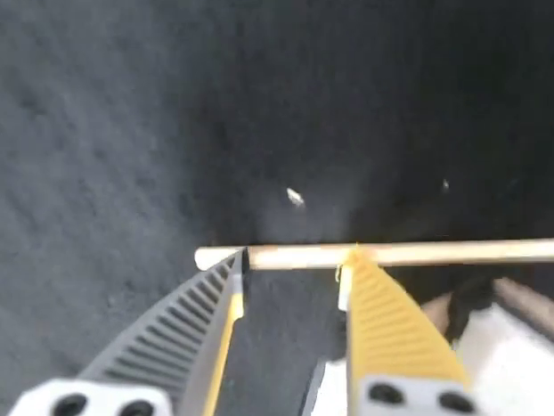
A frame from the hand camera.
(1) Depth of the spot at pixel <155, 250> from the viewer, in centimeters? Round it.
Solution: 12 cm.
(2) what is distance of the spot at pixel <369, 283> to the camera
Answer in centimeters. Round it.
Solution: 11 cm.
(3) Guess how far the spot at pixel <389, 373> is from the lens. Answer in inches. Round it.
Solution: 3 in.
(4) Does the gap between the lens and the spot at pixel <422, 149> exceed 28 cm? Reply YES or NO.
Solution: NO.
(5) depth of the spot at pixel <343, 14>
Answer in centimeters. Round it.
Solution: 9 cm.
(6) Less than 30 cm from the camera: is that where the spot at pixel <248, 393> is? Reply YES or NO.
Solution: YES.
